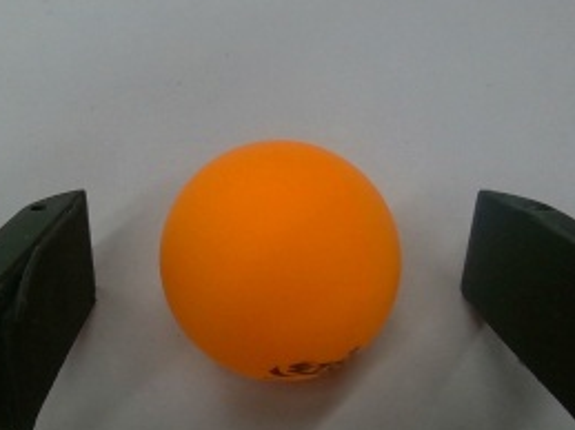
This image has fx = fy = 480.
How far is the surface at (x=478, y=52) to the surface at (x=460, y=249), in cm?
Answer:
6.0 cm
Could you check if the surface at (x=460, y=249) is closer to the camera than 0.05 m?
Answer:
No
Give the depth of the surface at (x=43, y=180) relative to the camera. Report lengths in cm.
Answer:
10.8 cm
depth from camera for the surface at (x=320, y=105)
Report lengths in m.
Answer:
0.125 m
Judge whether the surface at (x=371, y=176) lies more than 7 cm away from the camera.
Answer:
Yes
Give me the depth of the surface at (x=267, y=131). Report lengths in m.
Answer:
0.120 m
